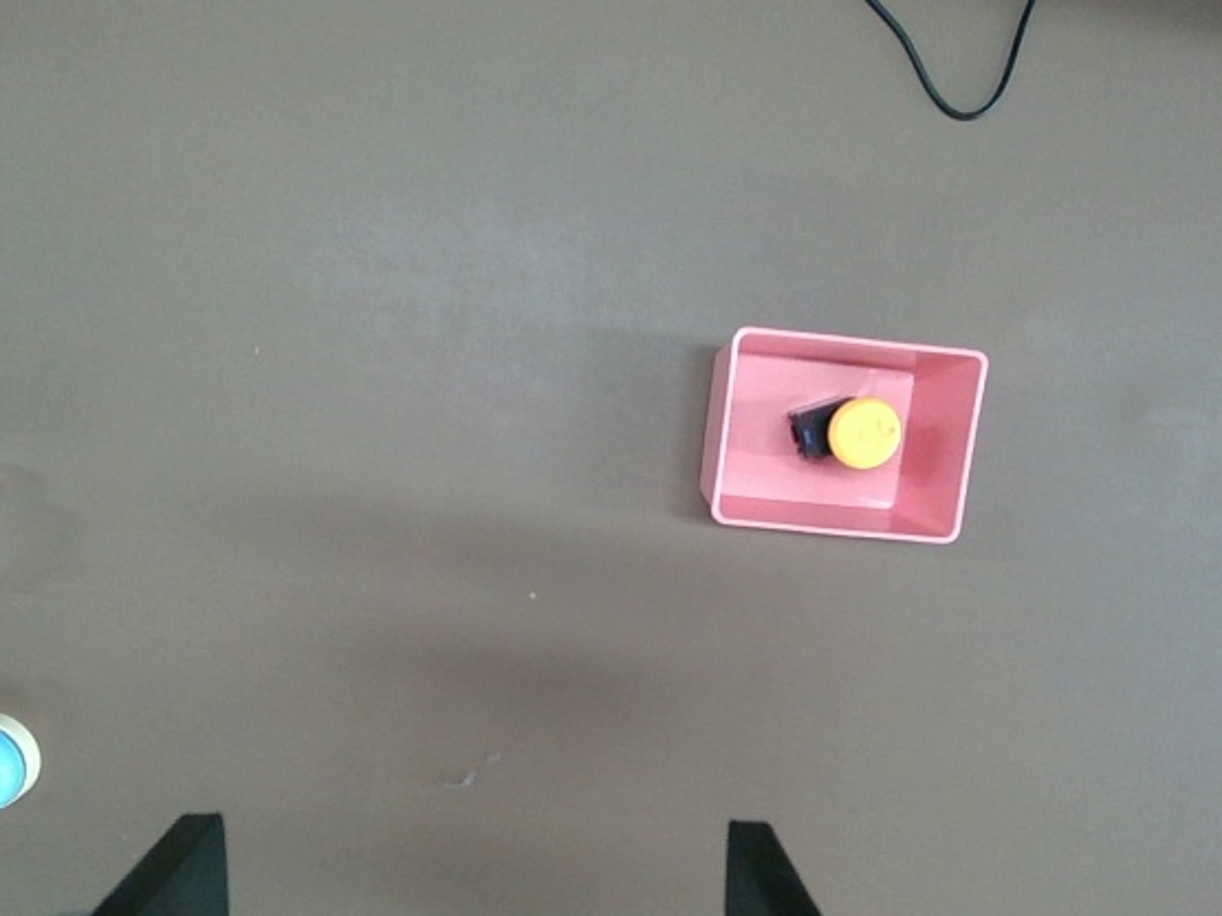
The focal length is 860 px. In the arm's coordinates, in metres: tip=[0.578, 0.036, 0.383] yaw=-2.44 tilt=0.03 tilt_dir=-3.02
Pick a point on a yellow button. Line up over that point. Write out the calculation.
Yellow button: pixel (866, 428)
Going straight down, the gripper lands at: (502, 546)
Offset right in the image: about 0.197 m
Offset up in the image: about 0.074 m
Image right, in the arm's axes = (cos(yaw), sin(yaw)) = (cos(-2.44), sin(-2.44)) = (-0.764, -0.645)
Image up, in the arm's axes = (-sin(yaw), cos(yaw)) = (0.645, -0.764)
Move = offset right * image right + offset up * image up = 0.197 * (-0.764, -0.645) + 0.074 * (0.645, -0.764) = (-0.103, -0.184) m
Goal = tip + move = (0.578, 0.036) + (-0.103, -0.184) = (0.475, -0.148) m
Length of the move = sqrt((-0.103)^2 + (-0.184)^2) = 0.211 m
Lined up before moving (within 0.02 m)? 0.211 >= 0.02, so no
